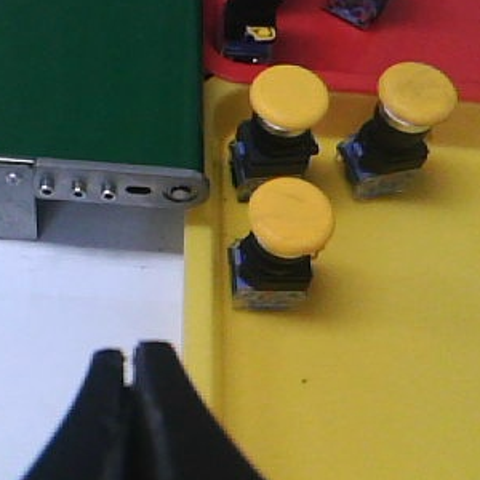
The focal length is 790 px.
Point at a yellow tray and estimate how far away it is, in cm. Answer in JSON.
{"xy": [444, 410], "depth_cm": 37.1}
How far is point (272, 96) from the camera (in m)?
0.374
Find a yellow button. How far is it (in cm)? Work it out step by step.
Location: (290, 212)
Edge pixels: (248, 218), (333, 218)
Apparent span = 333 − 248 = 85 px
True span ≈ 3.6 cm
Distance = focal length × true span ÷ apparent span = 790 × 3.6 ÷ 85 = 33.5 cm
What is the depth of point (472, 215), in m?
0.433
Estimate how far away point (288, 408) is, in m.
0.369
